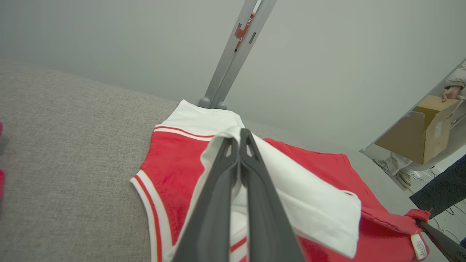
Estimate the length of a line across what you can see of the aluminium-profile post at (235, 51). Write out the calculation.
True size ≈ 7.5 cm
Endpoints: (225, 47), (246, 57)
Size in pixels = √((246 - 225)² + (57 - 47)²) = 23 px
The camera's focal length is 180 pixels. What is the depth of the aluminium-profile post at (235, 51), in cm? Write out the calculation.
Distance = focal length · true size / size in pixels = 180 · 7.5 / 23 = 58.7 cm
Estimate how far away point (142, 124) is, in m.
0.229
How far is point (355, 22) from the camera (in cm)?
57.0
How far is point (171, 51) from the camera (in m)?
0.510
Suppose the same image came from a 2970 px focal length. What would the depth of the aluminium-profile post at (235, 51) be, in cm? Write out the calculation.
Distance = focal length · true size / size in pixels = 2970 · 7.5 / 23 = 968.5 cm
